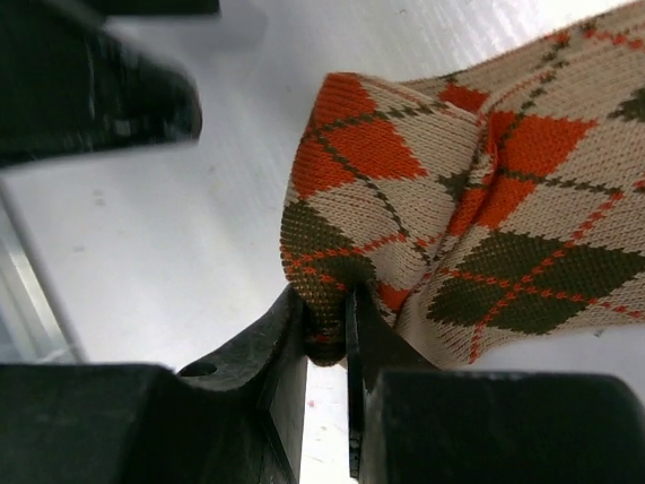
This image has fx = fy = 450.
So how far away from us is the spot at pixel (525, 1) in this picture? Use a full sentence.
Looking through the camera, the spot at pixel (525, 1) is about 11.5 cm away.
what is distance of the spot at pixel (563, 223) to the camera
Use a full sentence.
By my estimate, the spot at pixel (563, 223) is 11.0 cm from the camera.
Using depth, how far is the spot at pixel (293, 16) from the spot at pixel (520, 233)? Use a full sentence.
The real-world distance between the spot at pixel (293, 16) and the spot at pixel (520, 233) is approximately 10.4 cm.
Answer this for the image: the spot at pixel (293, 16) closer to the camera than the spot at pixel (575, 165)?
no
